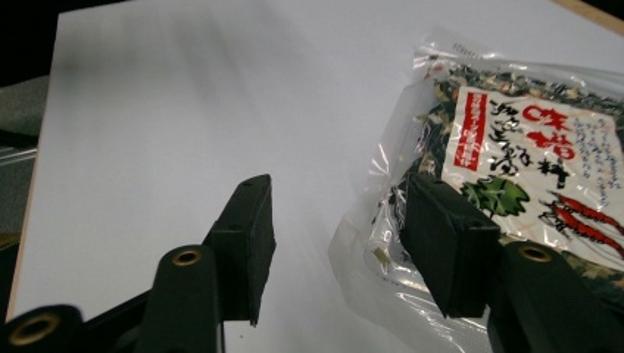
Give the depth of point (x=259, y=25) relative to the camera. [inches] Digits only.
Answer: 12.7
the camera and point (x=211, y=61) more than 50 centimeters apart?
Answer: no
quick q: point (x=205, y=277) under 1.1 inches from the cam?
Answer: no
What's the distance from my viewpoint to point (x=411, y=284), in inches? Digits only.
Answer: 5.8
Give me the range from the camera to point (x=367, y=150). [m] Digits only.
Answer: 0.219
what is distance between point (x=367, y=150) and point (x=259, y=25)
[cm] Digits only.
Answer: 19.3
